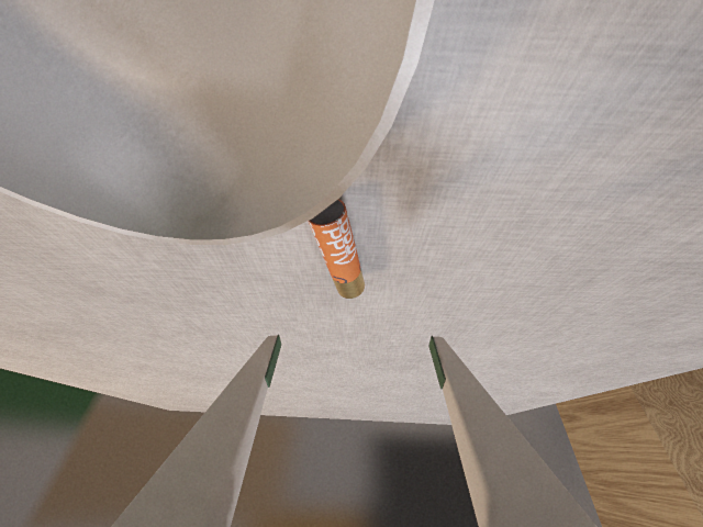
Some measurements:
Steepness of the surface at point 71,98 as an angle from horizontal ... 27°
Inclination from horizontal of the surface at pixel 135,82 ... 0°
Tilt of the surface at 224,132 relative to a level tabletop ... 26°
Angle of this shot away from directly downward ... 54°
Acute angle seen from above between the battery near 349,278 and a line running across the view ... 80°
